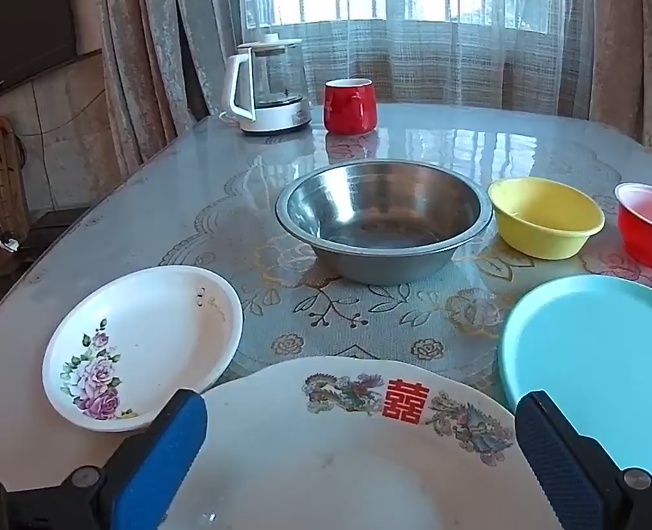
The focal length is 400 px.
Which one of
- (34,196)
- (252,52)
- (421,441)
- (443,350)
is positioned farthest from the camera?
(34,196)

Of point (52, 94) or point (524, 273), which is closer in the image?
point (524, 273)

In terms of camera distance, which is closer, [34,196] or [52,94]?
[52,94]

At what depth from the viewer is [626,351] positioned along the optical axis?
220 millimetres

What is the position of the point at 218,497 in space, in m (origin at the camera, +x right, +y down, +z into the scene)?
(-0.054, 0.110, 0.164)

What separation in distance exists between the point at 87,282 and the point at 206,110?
86.4 centimetres

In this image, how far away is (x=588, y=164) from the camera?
1.691 ft

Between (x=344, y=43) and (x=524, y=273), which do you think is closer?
(x=524, y=273)

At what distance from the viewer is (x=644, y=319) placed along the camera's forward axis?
0.240 meters

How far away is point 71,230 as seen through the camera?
459 mm

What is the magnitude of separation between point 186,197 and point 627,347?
1.659ft

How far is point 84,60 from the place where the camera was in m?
1.137

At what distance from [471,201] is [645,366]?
0.198 m

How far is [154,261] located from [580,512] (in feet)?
1.280

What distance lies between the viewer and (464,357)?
9.52 inches

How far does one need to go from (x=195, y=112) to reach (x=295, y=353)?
101.1 centimetres

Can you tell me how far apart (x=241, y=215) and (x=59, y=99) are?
1.400 meters

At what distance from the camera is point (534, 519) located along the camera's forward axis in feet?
0.401

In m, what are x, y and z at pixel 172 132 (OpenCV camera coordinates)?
(-0.487, -0.414, 1.140)

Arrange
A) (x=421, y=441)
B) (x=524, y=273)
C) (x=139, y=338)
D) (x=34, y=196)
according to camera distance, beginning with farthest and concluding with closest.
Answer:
(x=34, y=196), (x=524, y=273), (x=139, y=338), (x=421, y=441)

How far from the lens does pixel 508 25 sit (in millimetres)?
904

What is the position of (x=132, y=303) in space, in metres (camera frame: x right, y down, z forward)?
(-0.158, 0.030, 0.296)

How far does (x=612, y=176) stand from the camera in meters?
0.476
